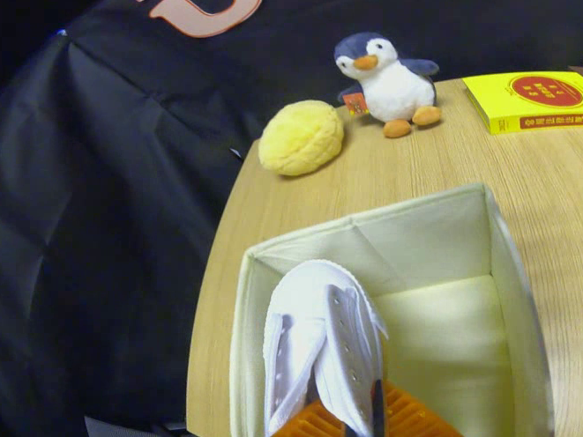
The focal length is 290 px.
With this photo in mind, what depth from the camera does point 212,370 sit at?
1.416 ft

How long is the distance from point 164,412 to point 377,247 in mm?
1015

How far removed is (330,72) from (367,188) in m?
0.484

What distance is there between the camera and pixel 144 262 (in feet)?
2.834

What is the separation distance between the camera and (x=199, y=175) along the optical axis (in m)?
0.970

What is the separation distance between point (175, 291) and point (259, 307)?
83.1cm

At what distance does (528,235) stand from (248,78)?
847mm

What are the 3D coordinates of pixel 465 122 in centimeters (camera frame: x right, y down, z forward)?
(27.4, -20.2, 40.3)

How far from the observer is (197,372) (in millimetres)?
453

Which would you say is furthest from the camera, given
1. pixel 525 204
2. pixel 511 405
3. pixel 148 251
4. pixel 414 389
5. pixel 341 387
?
pixel 148 251

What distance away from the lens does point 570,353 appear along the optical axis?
0.481ft

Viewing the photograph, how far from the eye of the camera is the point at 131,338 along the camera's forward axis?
762mm

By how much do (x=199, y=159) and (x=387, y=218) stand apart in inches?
35.64

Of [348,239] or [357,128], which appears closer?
[348,239]

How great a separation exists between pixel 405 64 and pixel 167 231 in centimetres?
86.2

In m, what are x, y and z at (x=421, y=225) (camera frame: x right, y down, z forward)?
(0.088, 0.004, 0.184)

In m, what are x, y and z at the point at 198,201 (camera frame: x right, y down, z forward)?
(-0.325, -0.077, 0.970)

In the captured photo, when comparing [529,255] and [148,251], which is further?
[148,251]

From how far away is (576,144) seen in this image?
25.8cm

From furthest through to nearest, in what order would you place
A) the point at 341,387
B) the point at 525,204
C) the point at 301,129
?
the point at 301,129, the point at 525,204, the point at 341,387

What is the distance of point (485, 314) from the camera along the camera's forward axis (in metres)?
0.215

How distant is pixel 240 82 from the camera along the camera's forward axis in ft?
2.645

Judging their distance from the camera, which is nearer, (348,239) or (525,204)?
(348,239)
